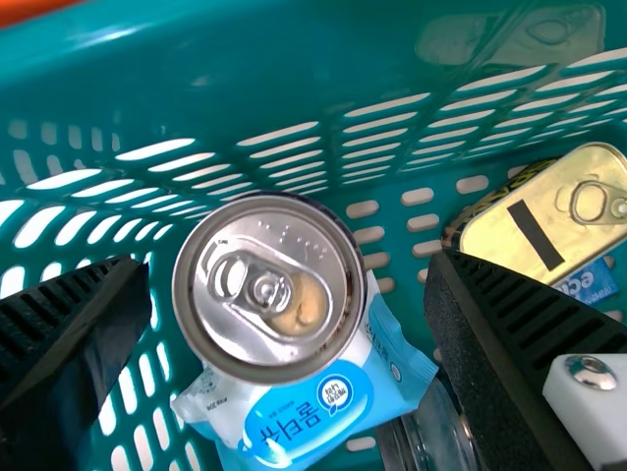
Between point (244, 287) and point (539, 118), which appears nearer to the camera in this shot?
point (244, 287)

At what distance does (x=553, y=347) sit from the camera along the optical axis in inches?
2.92

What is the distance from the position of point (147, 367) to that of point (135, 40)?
0.687ft

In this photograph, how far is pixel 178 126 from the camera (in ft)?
0.302

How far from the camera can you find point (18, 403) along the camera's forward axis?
6.3 cm

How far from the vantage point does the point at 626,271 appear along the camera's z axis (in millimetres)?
251

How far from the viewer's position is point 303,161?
15.5 cm

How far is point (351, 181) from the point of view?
0.218m

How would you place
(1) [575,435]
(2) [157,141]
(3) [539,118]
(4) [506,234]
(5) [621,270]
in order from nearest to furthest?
(1) [575,435] < (2) [157,141] < (3) [539,118] < (4) [506,234] < (5) [621,270]

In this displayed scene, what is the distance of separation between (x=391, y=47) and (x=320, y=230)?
50 mm

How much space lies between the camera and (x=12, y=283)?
5.61 inches

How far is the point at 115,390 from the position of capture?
196 millimetres

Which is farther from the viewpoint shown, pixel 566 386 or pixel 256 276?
pixel 256 276

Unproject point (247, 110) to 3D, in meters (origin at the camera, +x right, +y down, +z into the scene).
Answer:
(-0.016, -0.030, 0.092)

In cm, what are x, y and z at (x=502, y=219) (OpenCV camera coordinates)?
(10.2, -0.8, 20.5)

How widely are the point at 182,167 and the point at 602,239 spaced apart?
8.51 inches

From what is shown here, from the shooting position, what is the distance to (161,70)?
0.219 ft

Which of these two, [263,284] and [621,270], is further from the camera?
[621,270]

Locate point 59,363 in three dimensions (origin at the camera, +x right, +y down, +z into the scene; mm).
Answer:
(-48, 24, 73)

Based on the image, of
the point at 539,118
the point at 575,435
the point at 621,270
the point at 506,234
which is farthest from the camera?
the point at 621,270

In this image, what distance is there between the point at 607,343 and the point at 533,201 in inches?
5.95

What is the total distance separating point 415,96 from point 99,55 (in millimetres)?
81

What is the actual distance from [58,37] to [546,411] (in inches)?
3.83
